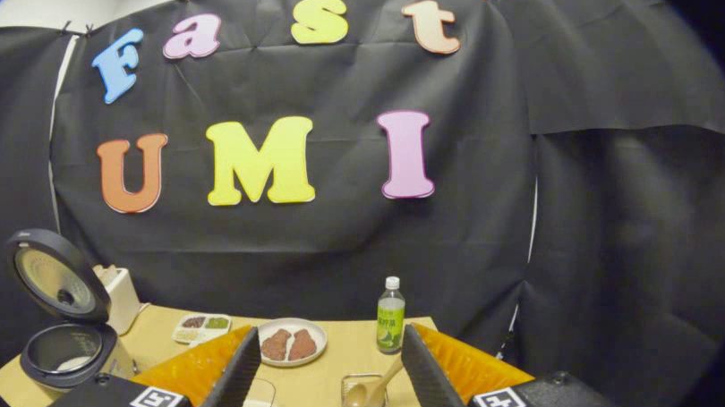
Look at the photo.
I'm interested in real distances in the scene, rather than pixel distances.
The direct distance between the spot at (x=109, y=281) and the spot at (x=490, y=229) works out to 1212 mm.
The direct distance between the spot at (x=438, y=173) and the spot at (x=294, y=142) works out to 474 mm.
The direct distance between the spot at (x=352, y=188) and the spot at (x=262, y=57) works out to 600 mm.
